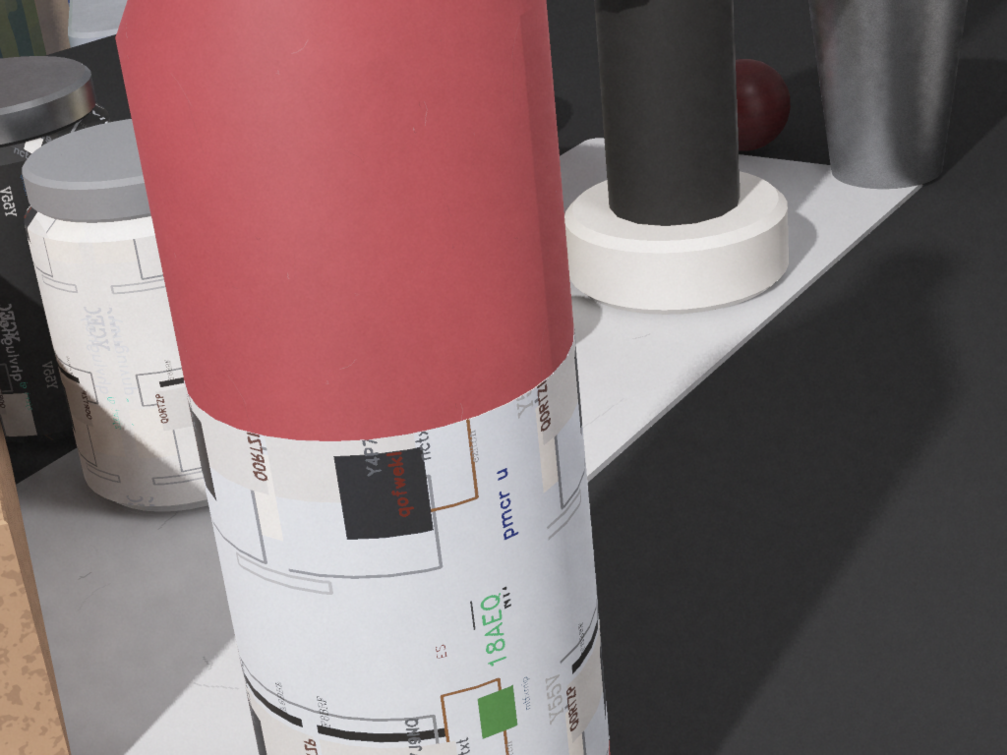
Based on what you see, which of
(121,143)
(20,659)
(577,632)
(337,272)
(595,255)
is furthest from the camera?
(595,255)

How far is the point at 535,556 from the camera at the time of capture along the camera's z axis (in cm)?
36.9

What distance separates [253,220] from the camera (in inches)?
12.74

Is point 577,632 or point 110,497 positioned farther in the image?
point 110,497

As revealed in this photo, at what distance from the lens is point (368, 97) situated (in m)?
0.31

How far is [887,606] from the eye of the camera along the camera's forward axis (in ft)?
1.77

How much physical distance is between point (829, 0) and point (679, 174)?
15.1 cm

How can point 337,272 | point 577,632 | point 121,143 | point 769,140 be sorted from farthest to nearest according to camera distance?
point 769,140 > point 121,143 > point 577,632 > point 337,272

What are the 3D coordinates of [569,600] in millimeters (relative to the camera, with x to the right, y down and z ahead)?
(15, 51, 384)

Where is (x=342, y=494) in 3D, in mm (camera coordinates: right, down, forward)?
(-33, 24, 348)

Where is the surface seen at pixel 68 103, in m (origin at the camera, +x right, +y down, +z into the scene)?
(-0.167, -0.105, 0.650)

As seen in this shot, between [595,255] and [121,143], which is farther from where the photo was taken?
[595,255]

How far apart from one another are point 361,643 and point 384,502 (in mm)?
36

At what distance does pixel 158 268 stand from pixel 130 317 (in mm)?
21

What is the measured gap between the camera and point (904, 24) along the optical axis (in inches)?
31.79

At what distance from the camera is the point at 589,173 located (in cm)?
91.9

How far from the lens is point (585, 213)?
2.520ft

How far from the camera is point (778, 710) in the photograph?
49.7cm

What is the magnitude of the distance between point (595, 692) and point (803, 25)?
83.0 cm

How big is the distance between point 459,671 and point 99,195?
0.889 feet

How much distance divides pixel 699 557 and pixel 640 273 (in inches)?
7.66

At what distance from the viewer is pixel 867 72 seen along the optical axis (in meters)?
0.82

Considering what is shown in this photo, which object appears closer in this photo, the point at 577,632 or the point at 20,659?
the point at 577,632
